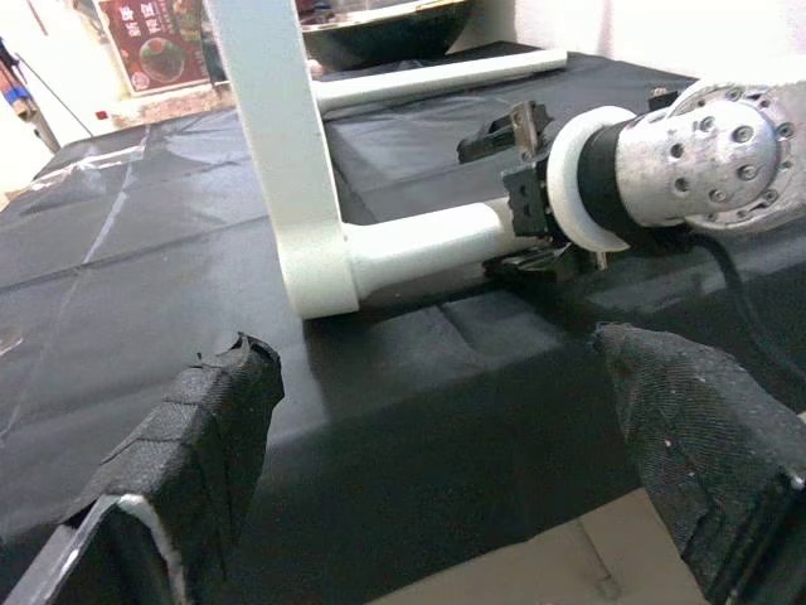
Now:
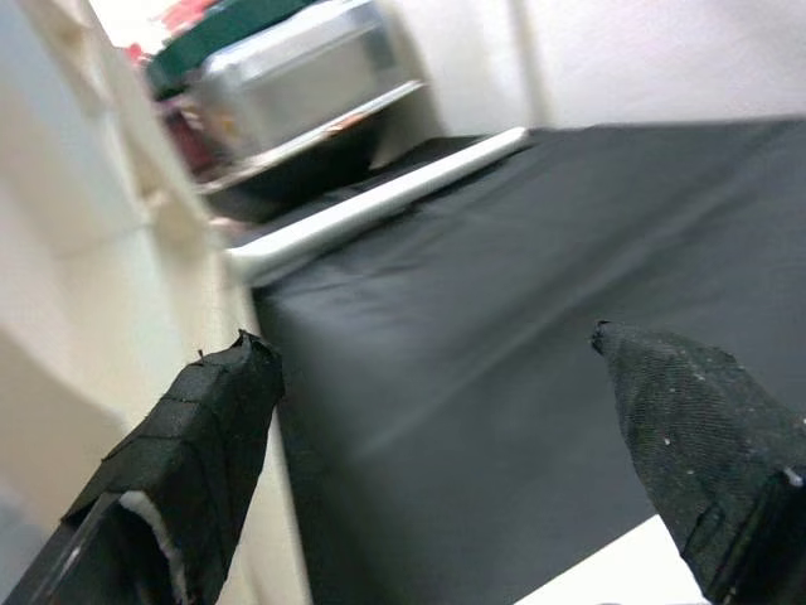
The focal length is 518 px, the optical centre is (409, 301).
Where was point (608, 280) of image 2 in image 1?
hidden
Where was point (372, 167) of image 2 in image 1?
[448, 52]
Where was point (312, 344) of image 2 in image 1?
[372, 146]
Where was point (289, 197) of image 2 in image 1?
[371, 55]
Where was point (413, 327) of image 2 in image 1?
[441, 146]
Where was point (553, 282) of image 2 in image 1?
hidden
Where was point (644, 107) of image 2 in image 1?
[661, 54]
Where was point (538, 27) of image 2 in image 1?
out of view
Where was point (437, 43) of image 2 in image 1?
out of view
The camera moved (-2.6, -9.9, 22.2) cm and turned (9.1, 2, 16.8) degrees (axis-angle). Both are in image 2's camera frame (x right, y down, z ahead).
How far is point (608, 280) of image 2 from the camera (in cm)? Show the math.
Same point in image 1: hidden, so can't triangulate
Estimated depth ≈ 32.7 cm
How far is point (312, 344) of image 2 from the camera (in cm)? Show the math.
Same point in image 1: (372, 146)
Lens distortion: small
With the camera's turn undone = (372, 146) rotated by (-9.1, -2, -16.8) degrees = (325, 250)
Parallax in y = 250 − 344 = -94 px
Pixels from centre = 250 − 301 = -51 px
Depth = (focal length × move down − pixels from centre × move ahead) ÷ parallax = (518 × (-9.9) − (-51) × 22.2) ÷ (-94) = (-5128.2 − (-1132.2)) ÷ (-94) = -3996 ÷ (-94) = 42.5 cm
